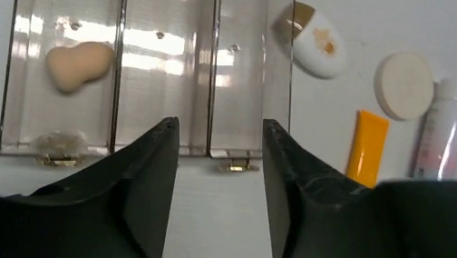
If the image is read out row by row starting from the top, is the beige sponge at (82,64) reached after the orange tube? no
Seen from the wrist camera, should the robot steer its gripper left or right to approach the orange tube? right
To get the orange tube out of the picture by the longest sideways route, do I slide it left or right? left
Which image half, left or right, should the arm drop a lid in so it shares a side with the beige sponge? left
